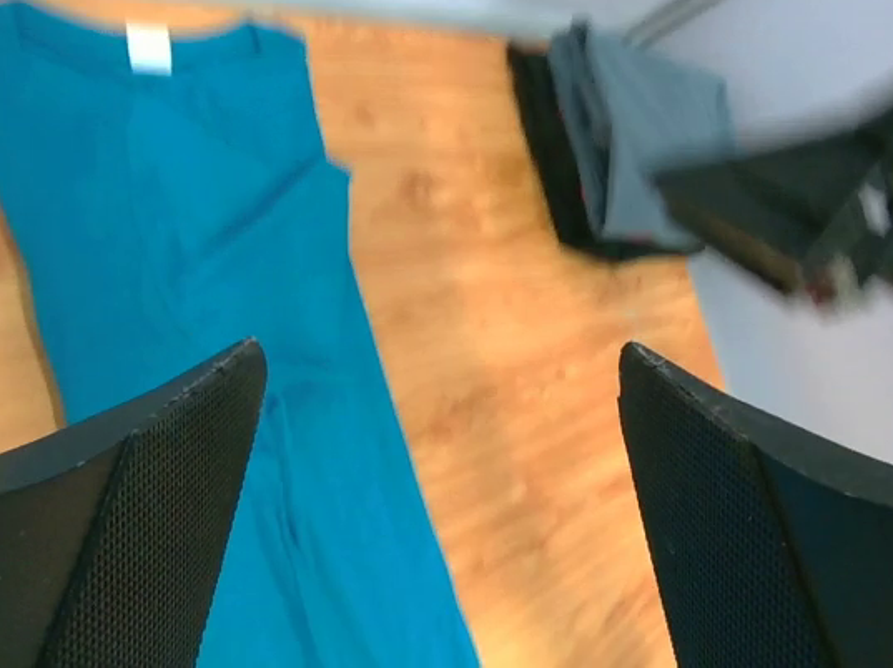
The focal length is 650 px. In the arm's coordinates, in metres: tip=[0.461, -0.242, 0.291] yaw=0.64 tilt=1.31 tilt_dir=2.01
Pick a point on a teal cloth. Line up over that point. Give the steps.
Teal cloth: at (175, 203)
Going straight down, the gripper lands at: (144, 457)
Error right in the picture: about -0.009 m, after correcting for the viewing angle (in raw pixels, the point is right of the landing spot)
Error up in the picture: about 0.150 m
Picture right, in the arm's axes = (cos(yaw), sin(yaw)) = (cos(0.64), sin(0.64)) = (0.802, 0.597)
Picture up, in the arm's axes = (-sin(yaw), cos(yaw)) = (-0.597, 0.802)
Move = error right * picture right + error up * picture up = -0.009 * (0.802, 0.597) + 0.150 * (-0.597, 0.802) = (-0.097, 0.115) m
Goal = tip + move = (0.461, -0.242) + (-0.097, 0.115) = (0.364, -0.127) m
Distance to move = sqrt((-0.097)^2 + 0.115^2) = 0.150 m
Lined up before moving (within 0.02 m)? 0.150 >= 0.02, so no
